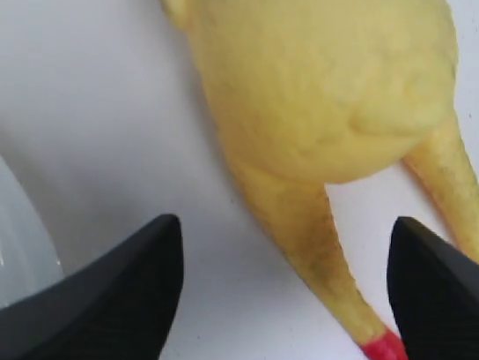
Where does the red feet seen at (386, 353) lie vertically with respect to the gripper's line of approach, according to the wrist camera, in m?
Move 0.055 meters down.
Looking at this frame, should the TCP go left to align with the red feet seen at (386, 353)? (yes/no)
no
Distance from the jaw tips to the red feet seen at (386, 353) along the approach axis, in m?
Roughly 0.025 meters.
